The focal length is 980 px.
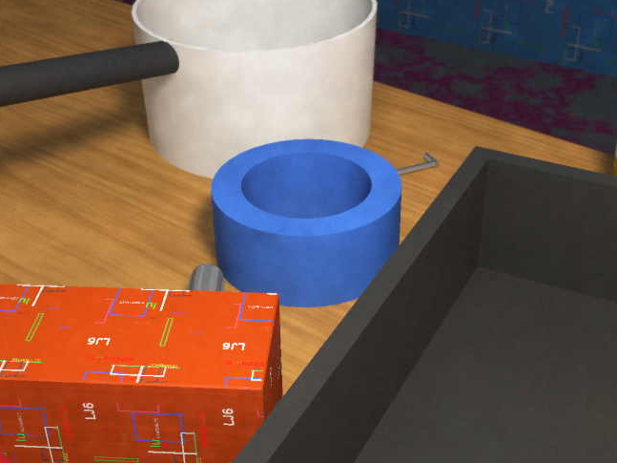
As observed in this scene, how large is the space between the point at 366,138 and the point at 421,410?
0.933 ft

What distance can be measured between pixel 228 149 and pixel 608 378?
29.1 cm

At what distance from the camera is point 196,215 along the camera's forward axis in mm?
631

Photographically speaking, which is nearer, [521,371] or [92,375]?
[92,375]

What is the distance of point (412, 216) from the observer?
2.055 feet

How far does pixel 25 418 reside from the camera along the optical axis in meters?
0.40

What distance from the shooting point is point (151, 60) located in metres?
0.61

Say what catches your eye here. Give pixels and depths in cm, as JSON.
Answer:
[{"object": "hex key", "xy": [420, 166], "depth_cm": 67.2}, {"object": "box", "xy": [122, 389], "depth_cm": 38.3}, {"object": "pot", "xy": [219, 85], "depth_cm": 62.6}]

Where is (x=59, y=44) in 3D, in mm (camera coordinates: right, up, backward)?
(-221, 166, -873)

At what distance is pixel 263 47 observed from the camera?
2.574ft

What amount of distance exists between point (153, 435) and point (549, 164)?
26.3 cm

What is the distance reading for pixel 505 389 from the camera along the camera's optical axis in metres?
0.48

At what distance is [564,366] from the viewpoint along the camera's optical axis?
19.63 inches

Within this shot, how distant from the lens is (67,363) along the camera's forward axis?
0.39m

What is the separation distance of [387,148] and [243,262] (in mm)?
198

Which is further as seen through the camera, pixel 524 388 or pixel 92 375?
pixel 524 388

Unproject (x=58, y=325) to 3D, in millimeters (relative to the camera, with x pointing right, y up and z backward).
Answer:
(-105, -39, -412)
